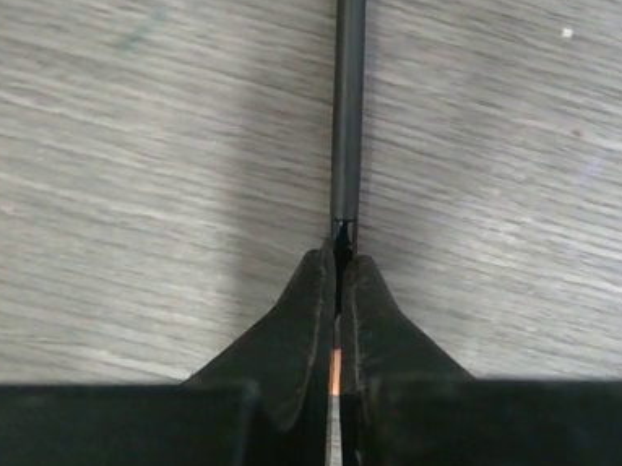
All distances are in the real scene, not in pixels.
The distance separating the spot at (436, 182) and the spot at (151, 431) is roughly 0.120m.
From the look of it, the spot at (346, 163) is 0.145m from the camera.
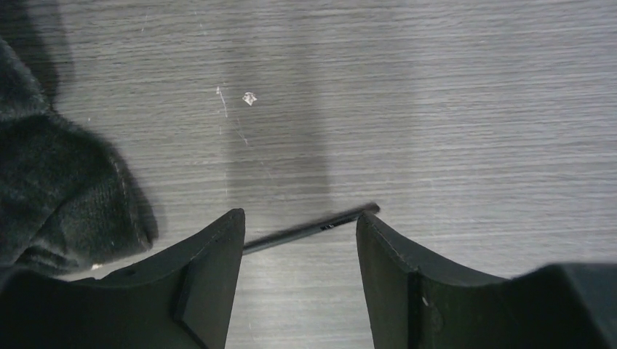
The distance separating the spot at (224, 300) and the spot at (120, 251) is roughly 0.110m.
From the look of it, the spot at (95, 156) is 0.185m from the camera.
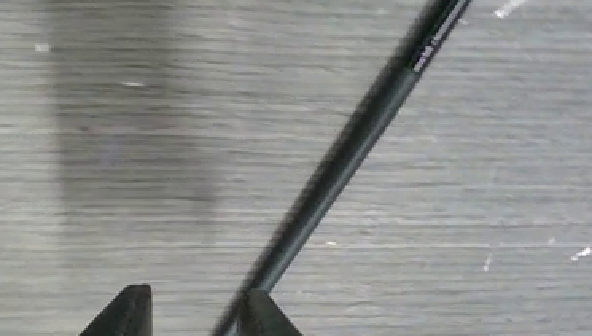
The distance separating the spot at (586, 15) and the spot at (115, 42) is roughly 0.107m.
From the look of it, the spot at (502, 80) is 0.171m from the camera.
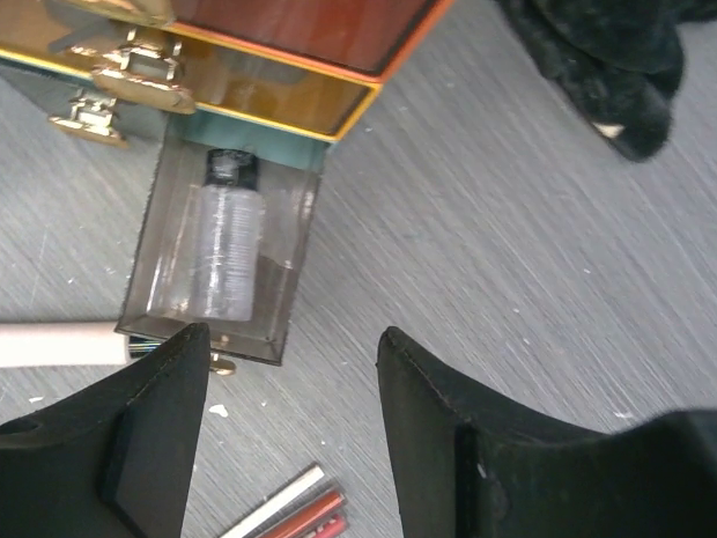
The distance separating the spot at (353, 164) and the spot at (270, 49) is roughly 0.162m.
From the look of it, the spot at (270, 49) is 0.156m from the camera.
